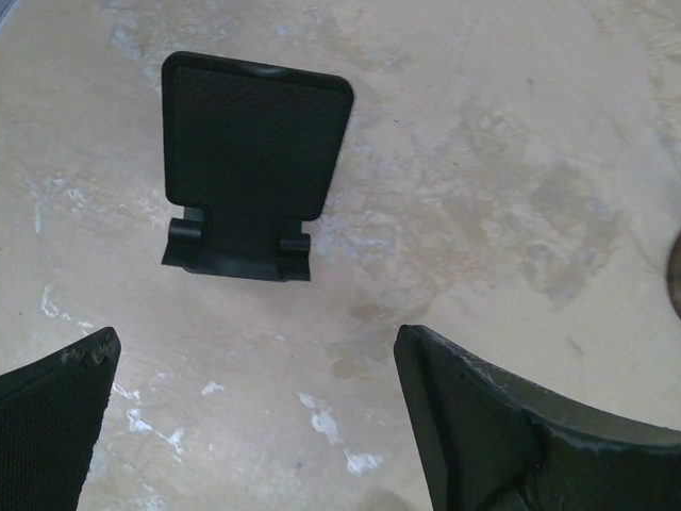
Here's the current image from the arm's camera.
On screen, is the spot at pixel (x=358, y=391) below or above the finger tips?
below
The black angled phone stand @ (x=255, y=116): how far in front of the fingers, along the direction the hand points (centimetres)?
6.5 cm
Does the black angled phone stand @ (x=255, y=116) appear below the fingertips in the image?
no
